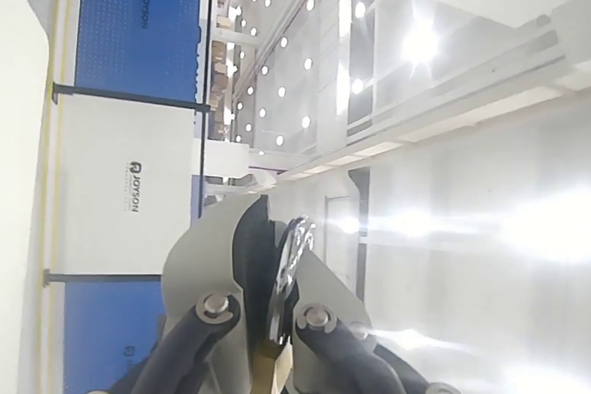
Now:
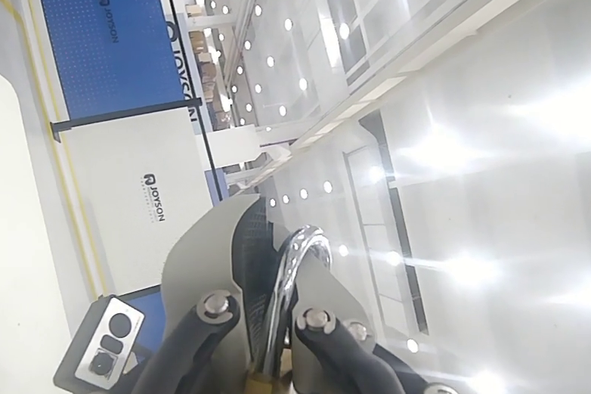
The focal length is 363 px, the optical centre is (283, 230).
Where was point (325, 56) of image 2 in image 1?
[333, 103]
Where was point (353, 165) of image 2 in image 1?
[331, 211]
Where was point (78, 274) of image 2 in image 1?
[31, 241]
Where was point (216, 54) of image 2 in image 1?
[232, 68]
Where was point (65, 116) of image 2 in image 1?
[70, 81]
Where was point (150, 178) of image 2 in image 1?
[136, 166]
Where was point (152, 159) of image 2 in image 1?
[144, 148]
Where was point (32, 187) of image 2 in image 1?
[33, 146]
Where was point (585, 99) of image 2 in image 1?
[555, 212]
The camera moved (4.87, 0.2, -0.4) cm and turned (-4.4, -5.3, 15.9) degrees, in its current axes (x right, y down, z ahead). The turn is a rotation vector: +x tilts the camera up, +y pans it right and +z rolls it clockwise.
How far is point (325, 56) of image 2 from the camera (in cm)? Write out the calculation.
Same point in image 1: (333, 103)
Lens distortion: small
Without the rotation = (333, 103) rotated by (4.4, 5.3, -15.9) degrees = (327, 55)
Parallax in x = 327 - 325 = 2 px, too small to triangulate
Estimated depth: about 734.6 cm
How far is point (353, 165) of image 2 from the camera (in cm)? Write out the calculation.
Same point in image 1: (331, 211)
Lens distortion: small
Without the rotation = (331, 211) rotated by (4.4, 5.3, -15.9) degrees = (355, 165)
Parallax in x = 355 - 353 = 2 px, too small to triangulate
Estimated depth: about 818.8 cm
